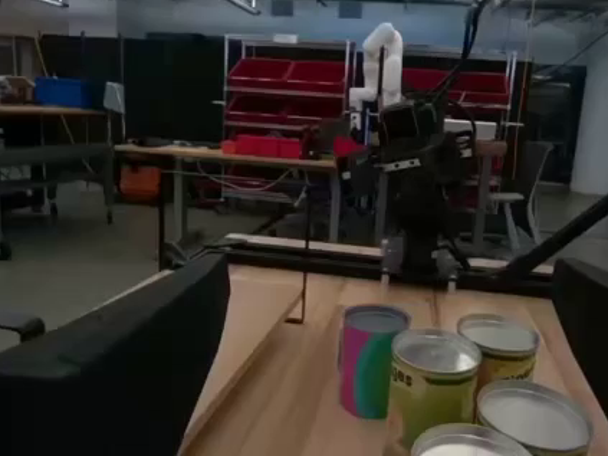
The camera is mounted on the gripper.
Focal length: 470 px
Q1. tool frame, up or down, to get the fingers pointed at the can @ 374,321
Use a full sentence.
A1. In the tool frame, pointing straight at the can @ 374,321 requires the gripper to move down.

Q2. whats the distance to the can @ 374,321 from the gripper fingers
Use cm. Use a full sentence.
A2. The gap from the gripper tips to the can @ 374,321 is around 34.1 centimeters.

